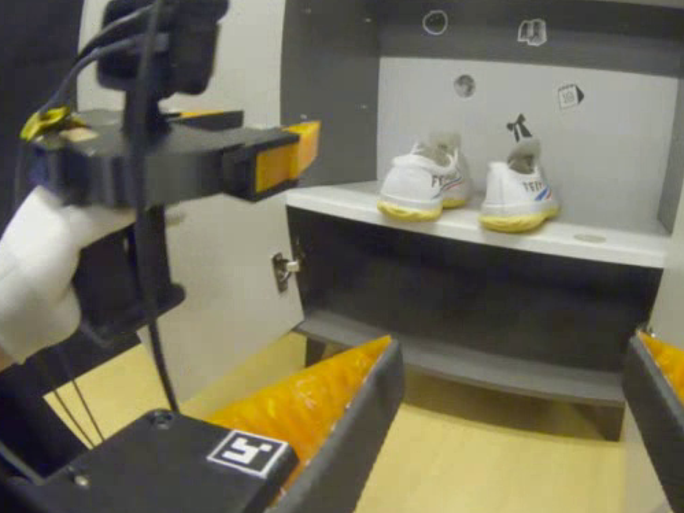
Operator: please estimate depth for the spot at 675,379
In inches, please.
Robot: About 3.9in.
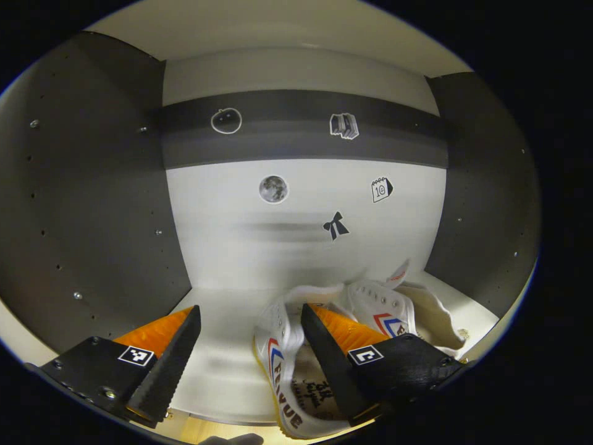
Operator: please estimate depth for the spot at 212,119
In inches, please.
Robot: About 8.5in.
